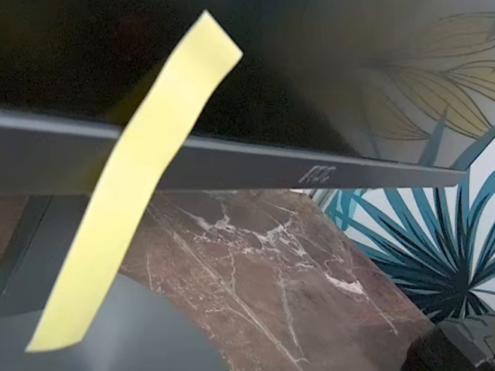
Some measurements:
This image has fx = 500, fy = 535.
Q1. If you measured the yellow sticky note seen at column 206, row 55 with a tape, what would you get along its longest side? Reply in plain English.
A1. The estimate for the length of the yellow sticky note seen at column 206, row 55 is 75 millimeters.

